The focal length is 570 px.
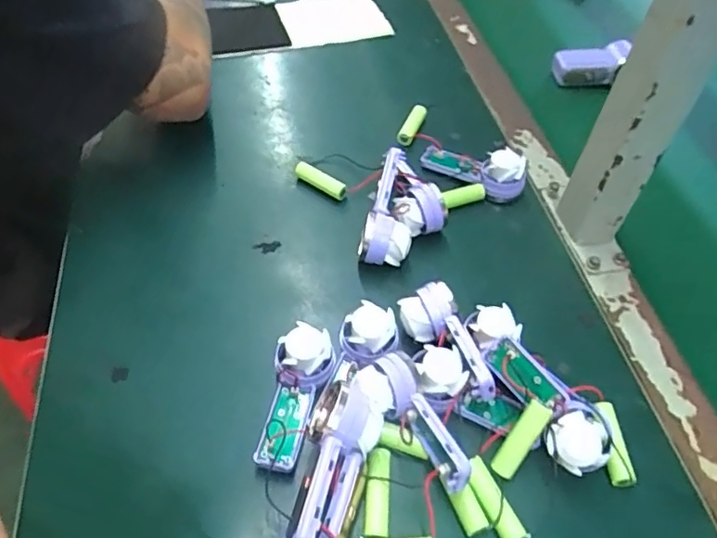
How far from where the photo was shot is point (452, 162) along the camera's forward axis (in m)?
0.523

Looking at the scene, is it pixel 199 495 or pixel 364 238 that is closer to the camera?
pixel 199 495

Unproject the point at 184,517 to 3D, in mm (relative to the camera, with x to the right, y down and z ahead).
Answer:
(-100, 143, 326)

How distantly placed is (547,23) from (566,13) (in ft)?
0.157

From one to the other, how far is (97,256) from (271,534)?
0.260 metres

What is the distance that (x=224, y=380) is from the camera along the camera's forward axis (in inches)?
15.34

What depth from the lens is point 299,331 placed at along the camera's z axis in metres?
0.375

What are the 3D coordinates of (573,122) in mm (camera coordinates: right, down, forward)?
(254, -172, 667)

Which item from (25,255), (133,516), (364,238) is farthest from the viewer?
(25,255)

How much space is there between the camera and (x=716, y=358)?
57.6cm

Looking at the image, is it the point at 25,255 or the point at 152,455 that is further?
the point at 25,255

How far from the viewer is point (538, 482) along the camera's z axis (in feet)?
1.128

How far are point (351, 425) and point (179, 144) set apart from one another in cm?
39.2

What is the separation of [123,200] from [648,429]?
1.531 feet

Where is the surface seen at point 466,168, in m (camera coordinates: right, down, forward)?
(0.097, -0.091, 0.512)

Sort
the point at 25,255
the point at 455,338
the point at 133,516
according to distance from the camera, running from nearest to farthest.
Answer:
the point at 133,516 → the point at 455,338 → the point at 25,255

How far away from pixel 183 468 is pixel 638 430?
0.296m

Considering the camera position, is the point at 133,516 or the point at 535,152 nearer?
the point at 133,516

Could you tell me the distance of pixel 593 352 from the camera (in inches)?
16.18

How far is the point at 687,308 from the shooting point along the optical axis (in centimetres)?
56.7

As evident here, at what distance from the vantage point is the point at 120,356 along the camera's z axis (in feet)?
1.307

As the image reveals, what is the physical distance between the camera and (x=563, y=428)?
328 millimetres

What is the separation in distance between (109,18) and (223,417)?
298 mm
